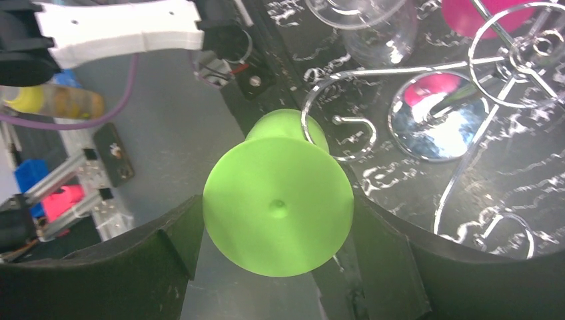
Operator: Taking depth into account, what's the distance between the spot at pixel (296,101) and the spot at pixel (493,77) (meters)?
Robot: 0.383 meters.
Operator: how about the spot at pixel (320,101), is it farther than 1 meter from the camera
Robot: No.
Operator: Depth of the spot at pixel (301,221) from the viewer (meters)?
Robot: 0.142 meters.
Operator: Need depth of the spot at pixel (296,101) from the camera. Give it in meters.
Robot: 0.535 meters.
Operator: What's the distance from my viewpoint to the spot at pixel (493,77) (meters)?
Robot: 0.171 meters.
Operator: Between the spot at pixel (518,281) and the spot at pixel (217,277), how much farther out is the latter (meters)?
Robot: 0.556 meters.
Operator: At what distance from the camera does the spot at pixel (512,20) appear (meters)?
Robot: 0.238 meters.
